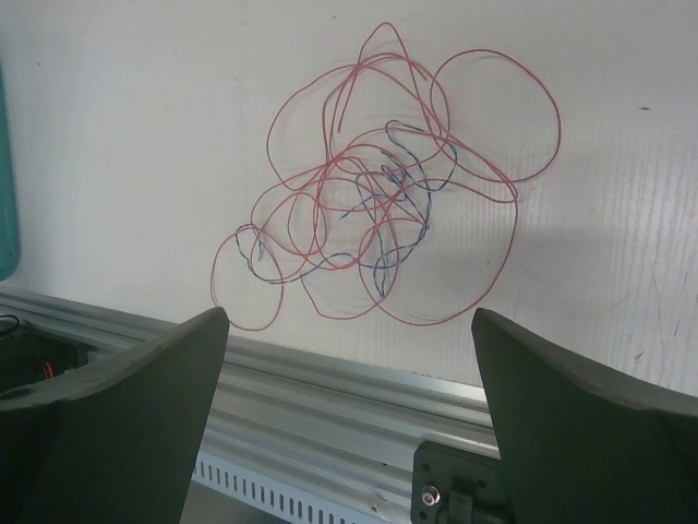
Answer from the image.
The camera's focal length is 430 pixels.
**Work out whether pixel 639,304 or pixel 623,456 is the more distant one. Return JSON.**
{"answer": "pixel 639,304"}

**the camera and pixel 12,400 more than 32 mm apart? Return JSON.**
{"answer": true}

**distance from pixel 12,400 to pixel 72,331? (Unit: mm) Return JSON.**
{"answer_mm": 534}

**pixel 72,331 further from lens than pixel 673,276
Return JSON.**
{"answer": true}

